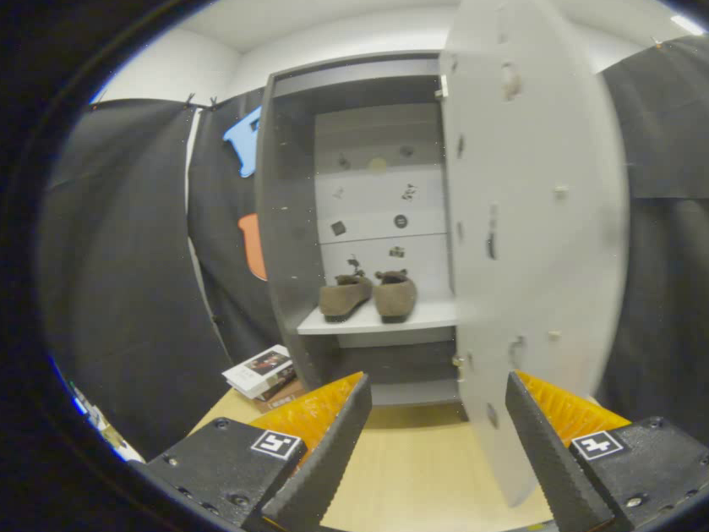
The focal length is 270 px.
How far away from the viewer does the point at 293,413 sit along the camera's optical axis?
10.6cm

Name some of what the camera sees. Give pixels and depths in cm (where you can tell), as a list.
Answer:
- shoes [396,297]: 52.7 cm
- shoe cabinet door [537,233]

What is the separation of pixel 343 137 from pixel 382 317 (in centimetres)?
57.7

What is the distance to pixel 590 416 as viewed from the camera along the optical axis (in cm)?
6.2

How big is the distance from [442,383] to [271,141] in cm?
72.2

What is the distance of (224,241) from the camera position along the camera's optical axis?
3.321 ft

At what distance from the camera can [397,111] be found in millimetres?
668

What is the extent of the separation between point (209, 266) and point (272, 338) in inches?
17.01

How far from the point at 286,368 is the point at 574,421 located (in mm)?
818

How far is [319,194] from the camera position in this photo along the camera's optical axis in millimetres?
753

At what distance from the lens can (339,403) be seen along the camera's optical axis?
0.119m

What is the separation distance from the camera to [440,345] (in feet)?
2.410

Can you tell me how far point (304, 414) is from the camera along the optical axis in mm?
106

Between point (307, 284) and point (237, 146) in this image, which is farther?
point (237, 146)

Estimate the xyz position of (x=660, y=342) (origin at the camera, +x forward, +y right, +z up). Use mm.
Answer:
(413, 969, -304)

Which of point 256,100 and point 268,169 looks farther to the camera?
point 256,100

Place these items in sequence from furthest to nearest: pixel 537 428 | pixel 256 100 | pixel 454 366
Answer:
pixel 256 100 → pixel 454 366 → pixel 537 428

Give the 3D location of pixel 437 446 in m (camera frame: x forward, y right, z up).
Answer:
(0.467, 0.149, -0.472)
